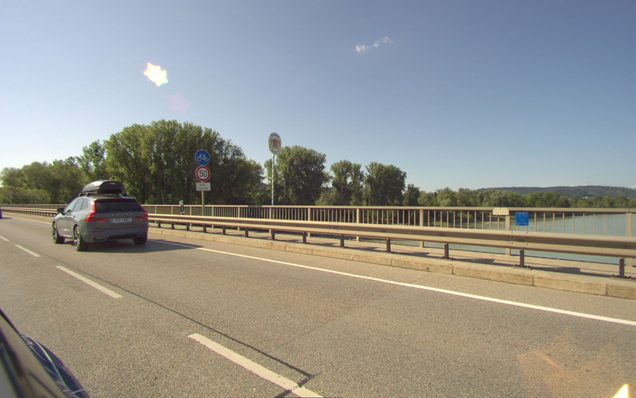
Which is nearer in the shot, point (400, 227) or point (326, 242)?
point (400, 227)

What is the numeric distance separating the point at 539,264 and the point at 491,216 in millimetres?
1426

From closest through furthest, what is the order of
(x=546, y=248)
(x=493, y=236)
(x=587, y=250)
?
(x=587, y=250)
(x=546, y=248)
(x=493, y=236)

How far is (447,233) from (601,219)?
2764mm

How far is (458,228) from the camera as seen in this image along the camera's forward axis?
6310mm

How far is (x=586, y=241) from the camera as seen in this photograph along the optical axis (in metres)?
5.07

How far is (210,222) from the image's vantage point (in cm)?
1190

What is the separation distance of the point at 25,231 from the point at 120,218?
37.7 feet

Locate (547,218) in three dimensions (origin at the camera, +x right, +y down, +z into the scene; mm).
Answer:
(4650, 395, 6570)

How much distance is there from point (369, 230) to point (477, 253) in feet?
7.81

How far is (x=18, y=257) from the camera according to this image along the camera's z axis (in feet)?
28.5

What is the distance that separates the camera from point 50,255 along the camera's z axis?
9000 millimetres

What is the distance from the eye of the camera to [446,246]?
6.73 meters

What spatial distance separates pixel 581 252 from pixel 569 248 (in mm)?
147

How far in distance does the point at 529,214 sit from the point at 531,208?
18 cm

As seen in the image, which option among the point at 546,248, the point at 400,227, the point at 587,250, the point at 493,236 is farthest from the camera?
the point at 400,227

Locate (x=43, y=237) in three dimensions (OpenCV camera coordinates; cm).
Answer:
(-1108, 159, 1359)

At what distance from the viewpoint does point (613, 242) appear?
191 inches

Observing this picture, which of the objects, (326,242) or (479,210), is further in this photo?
(326,242)

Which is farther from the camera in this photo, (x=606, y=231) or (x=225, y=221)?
(x=225, y=221)

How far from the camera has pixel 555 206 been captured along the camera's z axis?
6425 millimetres

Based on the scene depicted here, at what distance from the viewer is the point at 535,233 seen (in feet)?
17.8

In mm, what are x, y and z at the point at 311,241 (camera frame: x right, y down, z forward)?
(-48, 1218, 9424)
